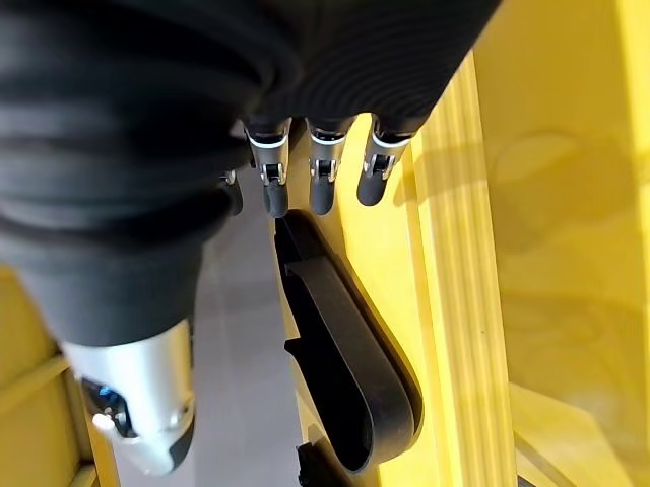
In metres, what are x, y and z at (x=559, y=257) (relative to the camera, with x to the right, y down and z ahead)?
(0.311, -0.003, 0.402)

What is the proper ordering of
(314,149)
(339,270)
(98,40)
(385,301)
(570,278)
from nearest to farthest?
(98,40)
(314,149)
(385,301)
(339,270)
(570,278)

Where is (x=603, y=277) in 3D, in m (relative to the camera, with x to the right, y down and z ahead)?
(0.332, 0.020, 0.362)

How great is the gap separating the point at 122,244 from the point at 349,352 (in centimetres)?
18.0

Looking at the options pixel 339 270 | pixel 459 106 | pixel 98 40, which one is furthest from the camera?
pixel 339 270

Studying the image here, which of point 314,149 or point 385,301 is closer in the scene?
point 314,149

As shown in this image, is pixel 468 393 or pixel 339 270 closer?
pixel 468 393

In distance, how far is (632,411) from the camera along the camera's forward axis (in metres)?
0.35

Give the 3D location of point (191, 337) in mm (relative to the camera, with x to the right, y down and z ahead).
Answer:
(-29, 19, 80)

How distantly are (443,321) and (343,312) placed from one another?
0.240 ft

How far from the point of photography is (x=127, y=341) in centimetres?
6.5

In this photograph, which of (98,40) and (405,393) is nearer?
(98,40)

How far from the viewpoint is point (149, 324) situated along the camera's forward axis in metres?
0.07

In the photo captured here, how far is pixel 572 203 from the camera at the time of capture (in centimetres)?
37.5

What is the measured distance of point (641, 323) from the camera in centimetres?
33.6

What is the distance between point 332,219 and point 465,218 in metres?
0.13

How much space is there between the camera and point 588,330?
15.25 inches

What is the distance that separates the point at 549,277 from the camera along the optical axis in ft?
1.37

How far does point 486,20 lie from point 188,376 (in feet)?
0.34

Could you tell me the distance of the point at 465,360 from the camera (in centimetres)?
18.0

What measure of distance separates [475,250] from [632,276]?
294mm

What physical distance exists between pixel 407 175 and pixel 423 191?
0.01 meters

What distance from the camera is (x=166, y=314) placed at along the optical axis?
6.7cm
